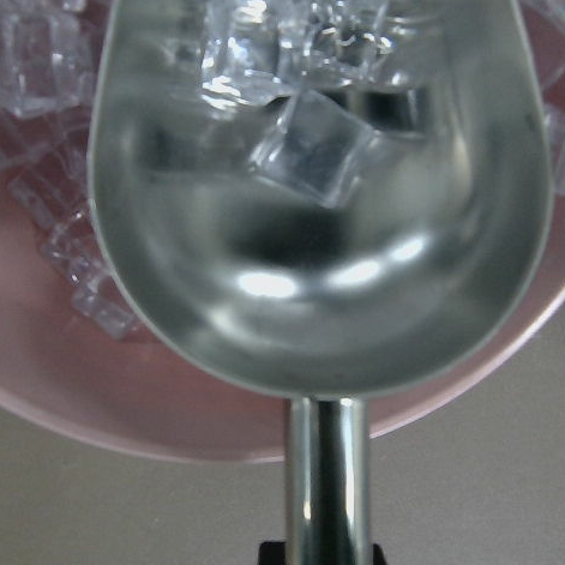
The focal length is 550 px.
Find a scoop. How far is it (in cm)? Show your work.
Position in the image: (326, 307)
Endpoints: (115, 277), (529, 277)
Apparent span = 529 - 115 = 414 px
Actual span ≈ 8.7 cm
Depth = focal length · actual span / apparent span = 550 · 8.7 / 414 = 11.6 cm
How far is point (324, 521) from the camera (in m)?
0.105
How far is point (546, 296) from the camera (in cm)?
14.2
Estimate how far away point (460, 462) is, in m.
0.260
